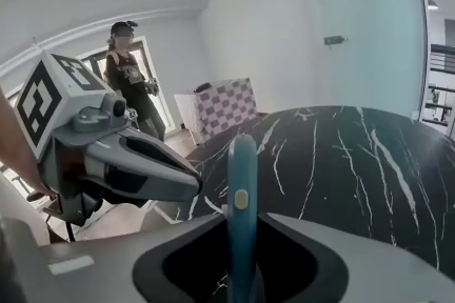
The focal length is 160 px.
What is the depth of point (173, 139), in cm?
276.4
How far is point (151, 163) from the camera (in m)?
0.124
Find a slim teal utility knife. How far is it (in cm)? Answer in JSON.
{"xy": [242, 177], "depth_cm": 9.0}
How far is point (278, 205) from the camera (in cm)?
26.6
